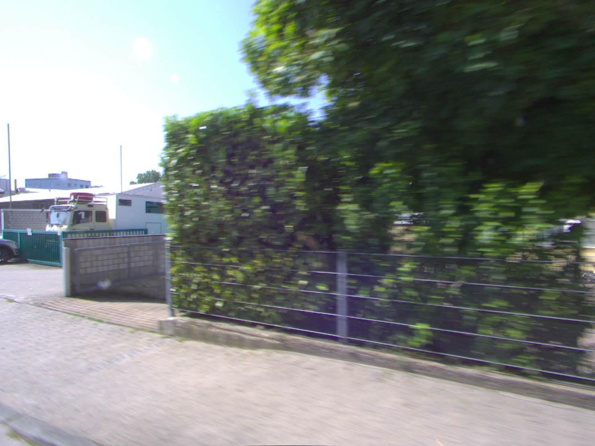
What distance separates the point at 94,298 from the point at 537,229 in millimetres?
8336

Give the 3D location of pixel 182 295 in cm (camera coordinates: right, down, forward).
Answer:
(-150, 91, 471)

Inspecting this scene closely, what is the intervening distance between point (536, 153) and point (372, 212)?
145 centimetres

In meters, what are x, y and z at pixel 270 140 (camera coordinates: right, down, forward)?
(-0.31, -0.89, 4.13)

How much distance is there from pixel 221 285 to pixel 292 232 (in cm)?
112

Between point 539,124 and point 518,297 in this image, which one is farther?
point 539,124

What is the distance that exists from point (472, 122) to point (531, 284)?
1.35m

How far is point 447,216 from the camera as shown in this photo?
10.5ft

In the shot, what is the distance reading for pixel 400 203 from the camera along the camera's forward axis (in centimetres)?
383

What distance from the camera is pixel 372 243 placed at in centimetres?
357

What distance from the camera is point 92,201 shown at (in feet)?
61.8

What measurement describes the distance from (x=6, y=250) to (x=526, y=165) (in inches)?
801

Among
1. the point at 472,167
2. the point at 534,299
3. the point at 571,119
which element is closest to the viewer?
the point at 534,299

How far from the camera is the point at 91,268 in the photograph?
8051mm

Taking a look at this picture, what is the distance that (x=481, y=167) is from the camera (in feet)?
11.9

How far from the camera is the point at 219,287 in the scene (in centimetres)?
443

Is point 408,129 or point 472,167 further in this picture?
point 472,167

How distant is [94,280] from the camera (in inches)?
319

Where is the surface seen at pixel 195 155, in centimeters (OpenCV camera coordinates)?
(-122, -77, 433)

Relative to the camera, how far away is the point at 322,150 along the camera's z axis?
3623 millimetres

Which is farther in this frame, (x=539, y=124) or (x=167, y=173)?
(x=167, y=173)

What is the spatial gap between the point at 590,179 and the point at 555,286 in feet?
3.15

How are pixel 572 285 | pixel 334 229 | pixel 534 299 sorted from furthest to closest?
pixel 334 229 → pixel 572 285 → pixel 534 299
